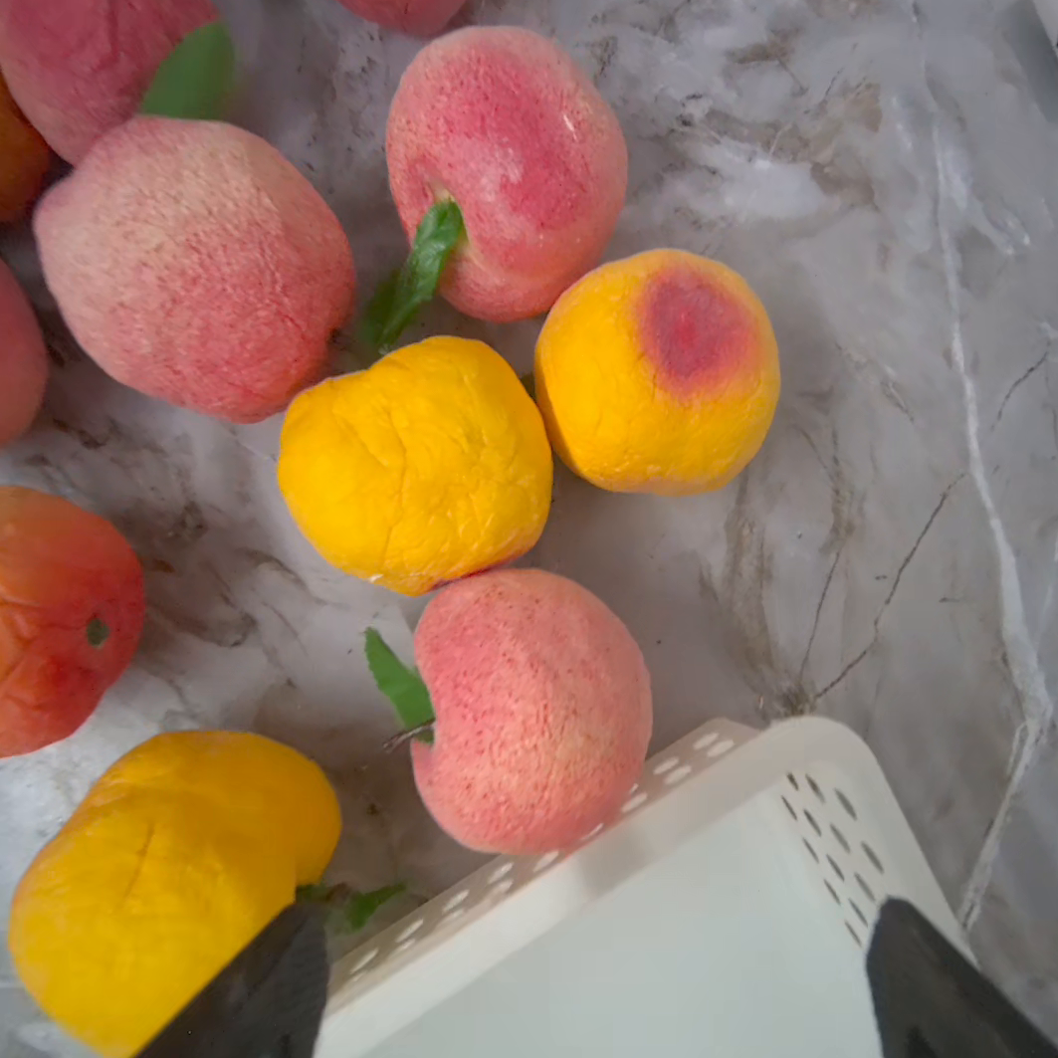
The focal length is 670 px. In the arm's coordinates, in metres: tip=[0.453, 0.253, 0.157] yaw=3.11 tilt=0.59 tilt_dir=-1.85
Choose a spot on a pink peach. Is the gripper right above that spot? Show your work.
Pink peach: pixel (531, 708)
Where the gripper would land: (554, 809)
Error right in the picture ≈ -0.007 m
Error up in the picture ≈ 0.023 m
Picture right, in the arm's axes = (cos(yaw), sin(yaw)) = (cos(3.11), sin(3.11)) = (-1.000, 0.032)
Picture up, in the arm's axes = (-sin(yaw), cos(yaw)) = (-0.032, -1.000)
Move = error right × picture right + error up × picture up = -0.007 × (-1.000, 0.032) + 0.023 × (-0.032, -1.000) = (0.006, -0.023) m
Goal = tip + move = (0.453, 0.253) + (0.006, -0.023) = (0.459, 0.230) m
Distance to move = √(0.006² + (-0.023)²) = 0.024 m
Lined up (within 0.02 m)? 0.024 ≥ 0.02, so no
